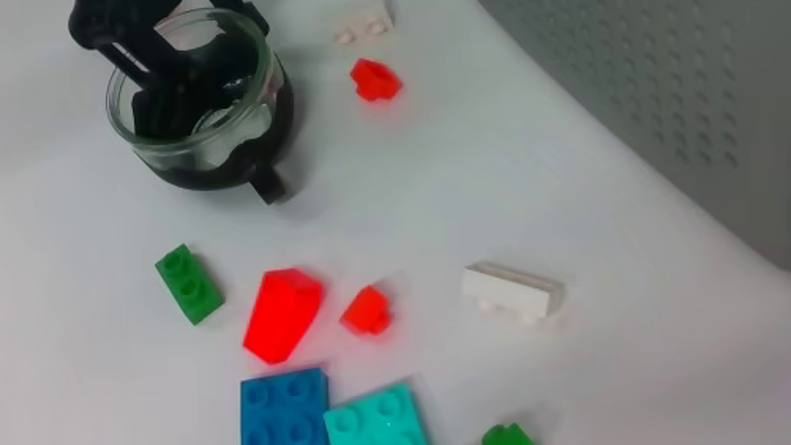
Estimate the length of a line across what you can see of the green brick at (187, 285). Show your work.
True span: about 1.6 cm
Opposite edges: (173, 295), (206, 273)
Span in the image = sqrt((206 - 173)^2 + (295 - 273)^2) = 40 px
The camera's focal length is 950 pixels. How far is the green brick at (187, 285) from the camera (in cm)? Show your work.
Distance = focal length * true span / span in the image = 950 * 1.6 / 40 = 38.0 cm
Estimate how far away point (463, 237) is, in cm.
37.1
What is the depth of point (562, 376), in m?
0.327
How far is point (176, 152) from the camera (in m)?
0.397
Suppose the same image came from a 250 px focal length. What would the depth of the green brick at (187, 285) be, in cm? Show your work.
Distance = focal length * true span / span in the image = 250 * 1.6 / 40 = 10.0 cm
